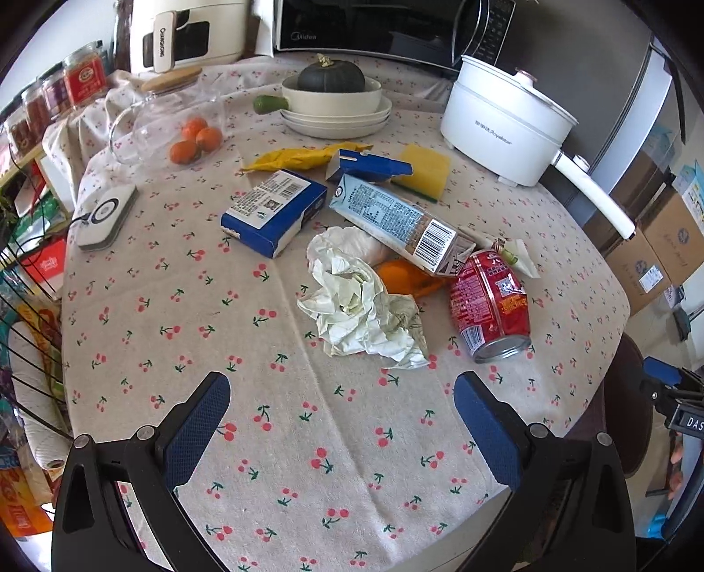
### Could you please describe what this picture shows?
A robotic gripper faces a table with a cherry-patterned cloth, on which empty packaging, crumpled paper and a dented can are gathered in front of kitchen appliances and dishes.

### Work out how much farther the white electric pot seen at column 505, row 123 lies from the camera than the blue box seen at column 274, row 211 does. Report lengths in centimeters. Roughly is fine. Just the number.
7

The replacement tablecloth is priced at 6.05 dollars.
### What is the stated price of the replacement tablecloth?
6.05 dollars.

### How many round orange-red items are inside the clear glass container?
Three.

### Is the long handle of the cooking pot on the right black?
No, the handle is white.

